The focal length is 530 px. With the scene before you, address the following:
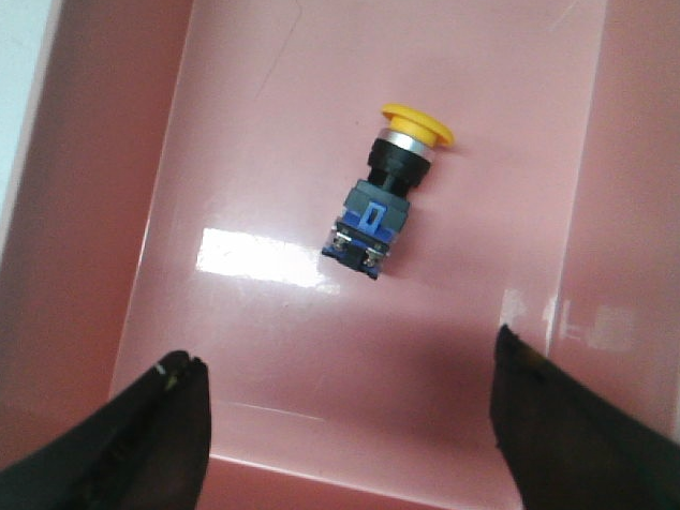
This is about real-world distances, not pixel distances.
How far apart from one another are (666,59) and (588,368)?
0.129 meters

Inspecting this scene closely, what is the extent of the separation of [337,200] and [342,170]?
0.016 meters

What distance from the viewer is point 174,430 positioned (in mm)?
97

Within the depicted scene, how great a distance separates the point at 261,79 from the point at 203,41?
1.48 inches

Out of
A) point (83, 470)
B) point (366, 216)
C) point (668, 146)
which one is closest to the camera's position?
point (83, 470)

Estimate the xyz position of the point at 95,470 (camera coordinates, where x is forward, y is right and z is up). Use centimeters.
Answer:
(7.1, -3.2, -2.9)

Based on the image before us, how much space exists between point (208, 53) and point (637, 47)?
207 mm

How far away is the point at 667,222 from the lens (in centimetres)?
19.1

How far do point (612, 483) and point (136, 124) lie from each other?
9.53 inches

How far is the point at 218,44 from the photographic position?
28.0 centimetres

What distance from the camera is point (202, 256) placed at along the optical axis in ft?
0.904

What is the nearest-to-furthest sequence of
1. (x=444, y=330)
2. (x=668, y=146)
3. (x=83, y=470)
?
(x=83, y=470)
(x=668, y=146)
(x=444, y=330)

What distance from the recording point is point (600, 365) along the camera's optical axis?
8.64 inches

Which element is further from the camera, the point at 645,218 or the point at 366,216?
the point at 366,216

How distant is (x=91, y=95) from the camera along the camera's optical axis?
0.213 metres

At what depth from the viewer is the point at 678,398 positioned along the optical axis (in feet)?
0.561

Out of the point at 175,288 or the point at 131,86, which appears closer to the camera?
the point at 131,86

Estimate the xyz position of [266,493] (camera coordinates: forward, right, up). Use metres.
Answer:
(0.252, -0.034, -0.112)

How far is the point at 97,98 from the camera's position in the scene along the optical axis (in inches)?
8.51

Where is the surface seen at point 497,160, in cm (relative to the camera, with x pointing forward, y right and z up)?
(27.4, 8.1, 4.9)

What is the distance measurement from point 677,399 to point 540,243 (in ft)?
0.370

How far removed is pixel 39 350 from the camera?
21.3 cm

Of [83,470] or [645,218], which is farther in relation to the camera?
[645,218]
